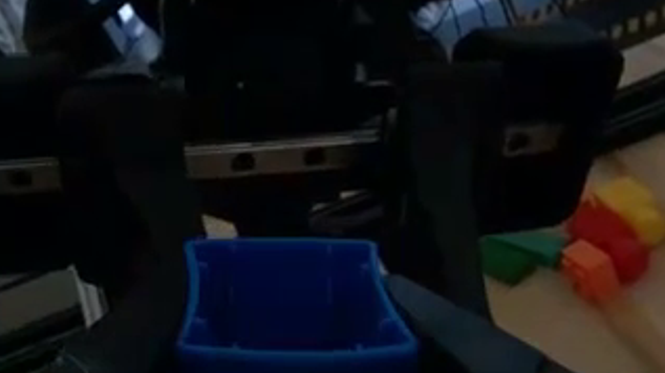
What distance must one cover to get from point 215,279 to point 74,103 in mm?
71

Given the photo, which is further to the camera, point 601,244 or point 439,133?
point 601,244

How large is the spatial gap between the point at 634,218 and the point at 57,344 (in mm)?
579

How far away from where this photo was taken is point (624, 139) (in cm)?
66.9

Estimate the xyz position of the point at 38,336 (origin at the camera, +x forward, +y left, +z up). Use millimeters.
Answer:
(739, 336, -172)

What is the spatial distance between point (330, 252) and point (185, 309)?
0.03 meters

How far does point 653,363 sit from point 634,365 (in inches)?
0.42

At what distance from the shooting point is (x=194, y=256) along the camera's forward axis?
0.10 metres

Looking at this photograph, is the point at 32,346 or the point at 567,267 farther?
the point at 32,346

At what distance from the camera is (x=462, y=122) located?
0.17 meters

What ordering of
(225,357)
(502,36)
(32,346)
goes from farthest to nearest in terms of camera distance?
(32,346), (502,36), (225,357)

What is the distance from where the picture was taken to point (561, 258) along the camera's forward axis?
21.92 inches

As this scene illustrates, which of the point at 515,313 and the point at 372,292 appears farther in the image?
the point at 515,313

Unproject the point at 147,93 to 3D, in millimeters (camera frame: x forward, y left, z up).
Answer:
(158, 44, 22)

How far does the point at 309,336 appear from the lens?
10.9 cm

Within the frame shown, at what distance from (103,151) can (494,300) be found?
45.5cm

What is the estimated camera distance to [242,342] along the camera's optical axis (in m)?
0.11

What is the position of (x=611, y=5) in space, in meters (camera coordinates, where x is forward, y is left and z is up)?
(3.018, -1.131, 0.751)

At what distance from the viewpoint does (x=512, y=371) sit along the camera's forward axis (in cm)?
7.6

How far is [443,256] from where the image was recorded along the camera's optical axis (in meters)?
0.15

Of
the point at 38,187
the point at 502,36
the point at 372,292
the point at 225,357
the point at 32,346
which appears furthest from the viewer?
the point at 32,346

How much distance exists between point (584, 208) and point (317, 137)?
1.384ft

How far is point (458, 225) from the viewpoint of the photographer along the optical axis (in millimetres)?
154
